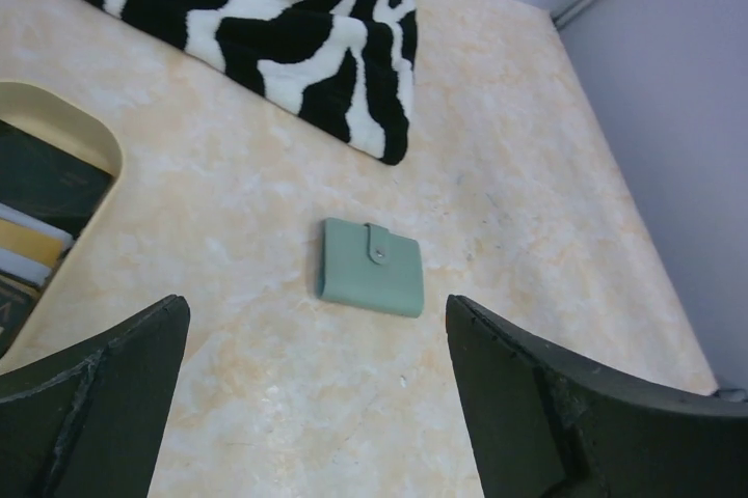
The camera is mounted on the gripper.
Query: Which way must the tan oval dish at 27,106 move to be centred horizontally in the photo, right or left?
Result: right
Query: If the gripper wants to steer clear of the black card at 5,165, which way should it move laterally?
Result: right
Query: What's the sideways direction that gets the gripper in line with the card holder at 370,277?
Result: right
